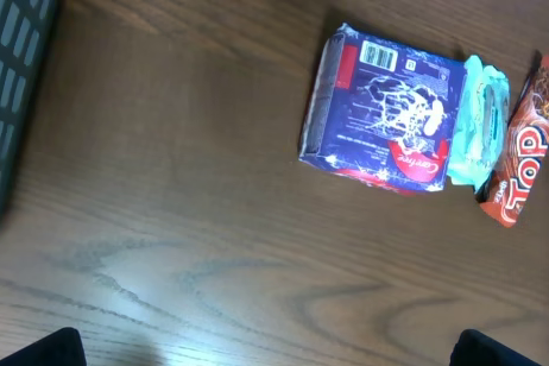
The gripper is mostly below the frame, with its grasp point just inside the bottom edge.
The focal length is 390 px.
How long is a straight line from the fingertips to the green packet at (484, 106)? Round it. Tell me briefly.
About 37 cm.
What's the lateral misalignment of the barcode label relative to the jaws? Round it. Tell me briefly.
Approximately 10 cm to the right.
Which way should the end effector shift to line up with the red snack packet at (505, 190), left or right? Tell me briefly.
Easy: right.
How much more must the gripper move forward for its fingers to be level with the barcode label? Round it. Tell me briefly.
About 28 cm along the axis.
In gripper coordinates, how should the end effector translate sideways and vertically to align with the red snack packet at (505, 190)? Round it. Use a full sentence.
Move the gripper 25 cm to the right and 8 cm down.
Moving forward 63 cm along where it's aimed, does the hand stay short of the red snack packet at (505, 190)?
no
